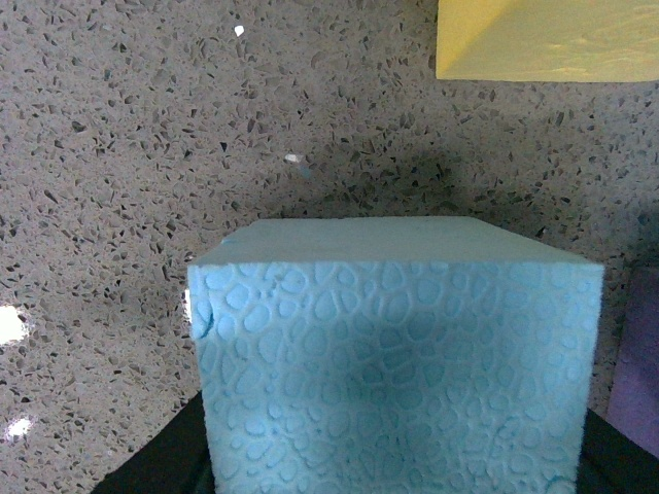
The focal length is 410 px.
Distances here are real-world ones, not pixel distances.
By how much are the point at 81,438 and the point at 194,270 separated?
10.7 centimetres

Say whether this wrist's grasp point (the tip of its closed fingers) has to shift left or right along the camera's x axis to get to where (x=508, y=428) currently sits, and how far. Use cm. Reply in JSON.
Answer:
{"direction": "right", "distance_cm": 1.8}

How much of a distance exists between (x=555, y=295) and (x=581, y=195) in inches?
2.73

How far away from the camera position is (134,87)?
0.105m

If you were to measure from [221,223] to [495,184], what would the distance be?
7.4 centimetres

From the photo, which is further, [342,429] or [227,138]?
[227,138]

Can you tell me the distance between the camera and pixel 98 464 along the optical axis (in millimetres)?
127

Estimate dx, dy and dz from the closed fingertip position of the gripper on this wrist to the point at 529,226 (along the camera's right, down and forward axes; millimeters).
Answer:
(46, -29, 10)

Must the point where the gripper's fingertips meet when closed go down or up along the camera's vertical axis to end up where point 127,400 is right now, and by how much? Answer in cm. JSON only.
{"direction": "down", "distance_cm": 2.2}

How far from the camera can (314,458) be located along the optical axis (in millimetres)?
59

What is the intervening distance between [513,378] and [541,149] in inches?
2.88

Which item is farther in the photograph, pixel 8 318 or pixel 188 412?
pixel 8 318

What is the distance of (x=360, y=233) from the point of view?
0.260 feet

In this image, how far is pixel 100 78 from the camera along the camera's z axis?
0.345 feet

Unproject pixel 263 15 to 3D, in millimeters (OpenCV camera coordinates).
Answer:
(-17, -59, 102)

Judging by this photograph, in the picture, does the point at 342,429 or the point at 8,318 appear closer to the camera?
the point at 342,429

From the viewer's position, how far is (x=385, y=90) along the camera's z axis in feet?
0.342

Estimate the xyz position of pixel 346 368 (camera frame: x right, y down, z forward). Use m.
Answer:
(0.002, 0.016, 0.056)

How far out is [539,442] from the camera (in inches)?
2.34

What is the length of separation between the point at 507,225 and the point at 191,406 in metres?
0.089

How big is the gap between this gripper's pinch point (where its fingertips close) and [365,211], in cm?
3.5

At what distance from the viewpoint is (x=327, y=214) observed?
0.110 m

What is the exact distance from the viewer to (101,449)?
0.413 feet

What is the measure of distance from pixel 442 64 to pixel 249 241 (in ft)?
0.214

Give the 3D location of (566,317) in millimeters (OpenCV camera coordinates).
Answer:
(32, 9, 55)
